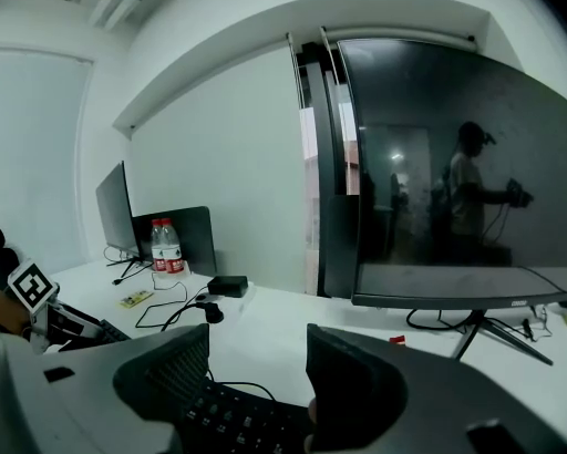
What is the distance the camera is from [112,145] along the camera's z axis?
78.5 cm

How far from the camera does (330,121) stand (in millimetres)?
610

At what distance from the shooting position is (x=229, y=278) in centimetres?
37.9

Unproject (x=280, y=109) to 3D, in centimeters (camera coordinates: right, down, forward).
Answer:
(0.2, -44.5, 57.4)

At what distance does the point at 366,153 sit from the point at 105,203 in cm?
103.3

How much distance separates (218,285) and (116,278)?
21.52 inches

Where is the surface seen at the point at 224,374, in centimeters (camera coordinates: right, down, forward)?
(-7.9, 21.5, 17.9)

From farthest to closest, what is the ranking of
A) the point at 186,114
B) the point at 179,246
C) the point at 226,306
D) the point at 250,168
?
1. the point at 186,114
2. the point at 250,168
3. the point at 179,246
4. the point at 226,306

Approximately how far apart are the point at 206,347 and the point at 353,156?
0.77m

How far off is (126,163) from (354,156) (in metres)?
1.48

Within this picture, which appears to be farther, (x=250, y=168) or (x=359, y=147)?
(x=250, y=168)

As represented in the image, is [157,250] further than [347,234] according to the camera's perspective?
Yes

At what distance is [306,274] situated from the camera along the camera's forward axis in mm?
635

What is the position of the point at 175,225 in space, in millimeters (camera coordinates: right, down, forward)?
(-390, -12, 530)

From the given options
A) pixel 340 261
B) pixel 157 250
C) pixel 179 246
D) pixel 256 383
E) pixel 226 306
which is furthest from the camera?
pixel 179 246

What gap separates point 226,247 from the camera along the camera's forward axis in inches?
28.51

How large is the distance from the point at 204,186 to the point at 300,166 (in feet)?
1.47

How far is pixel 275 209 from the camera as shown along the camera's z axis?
632mm

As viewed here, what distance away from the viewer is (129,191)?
93.0 cm

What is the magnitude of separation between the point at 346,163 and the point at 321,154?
0.365 feet

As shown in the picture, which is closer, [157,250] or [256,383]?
[256,383]

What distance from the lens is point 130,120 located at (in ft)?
2.63

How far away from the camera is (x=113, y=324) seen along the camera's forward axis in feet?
0.74
